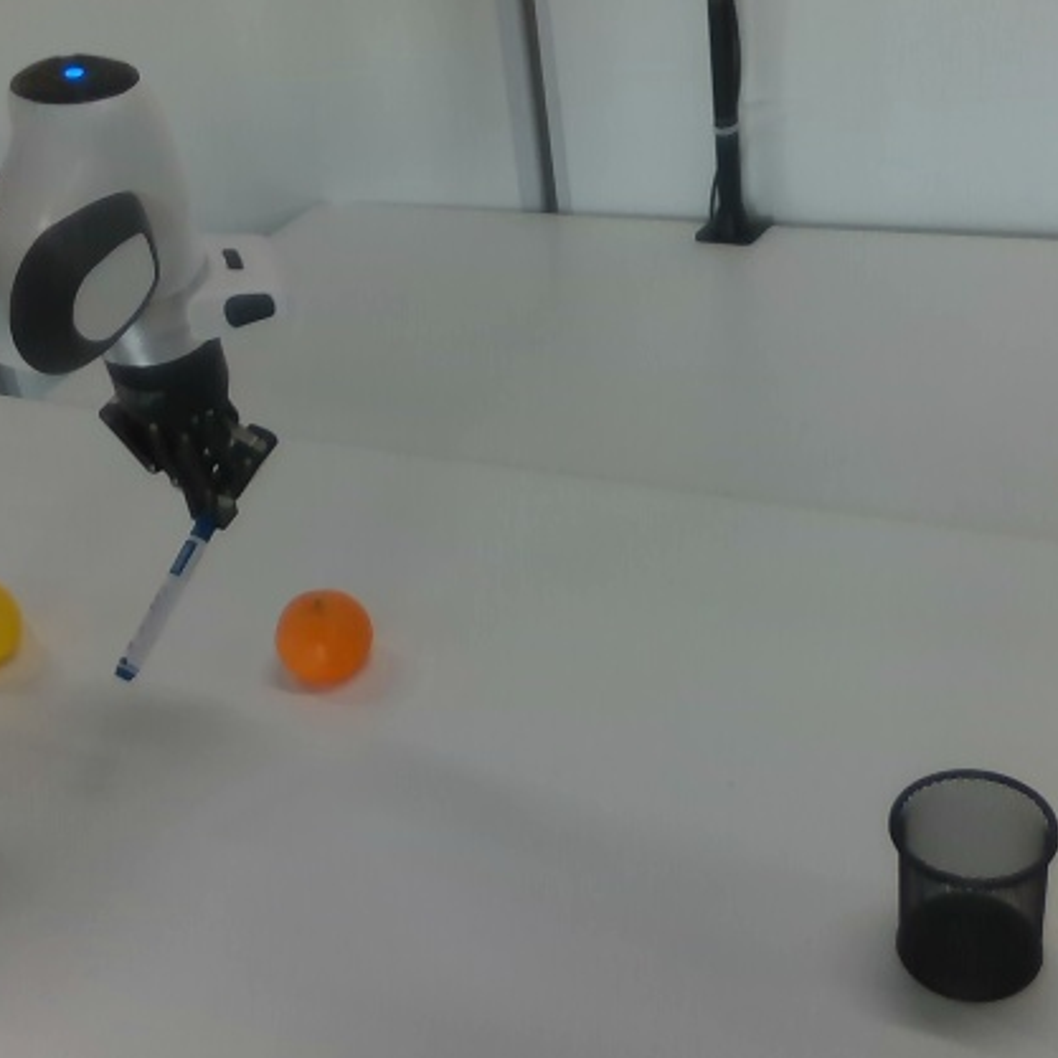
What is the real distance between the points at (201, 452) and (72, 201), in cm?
25.0
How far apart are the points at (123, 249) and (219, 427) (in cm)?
19.7
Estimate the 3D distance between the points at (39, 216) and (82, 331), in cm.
6.4
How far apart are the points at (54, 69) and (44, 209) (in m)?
0.096
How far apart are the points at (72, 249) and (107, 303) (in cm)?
3.9
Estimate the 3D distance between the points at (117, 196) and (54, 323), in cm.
8.5
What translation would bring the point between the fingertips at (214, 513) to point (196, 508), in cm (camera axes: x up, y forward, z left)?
0.3, -1.0, 1.1
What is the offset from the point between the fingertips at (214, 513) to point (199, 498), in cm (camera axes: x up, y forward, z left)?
1.1, -1.1, 0.9
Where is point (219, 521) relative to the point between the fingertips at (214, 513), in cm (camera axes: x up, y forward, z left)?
-0.6, -1.6, -0.7
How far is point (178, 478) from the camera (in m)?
1.091
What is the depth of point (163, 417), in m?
1.004
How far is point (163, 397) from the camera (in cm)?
99.0
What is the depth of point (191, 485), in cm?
110.3
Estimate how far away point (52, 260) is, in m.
0.818
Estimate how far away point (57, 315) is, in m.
0.827
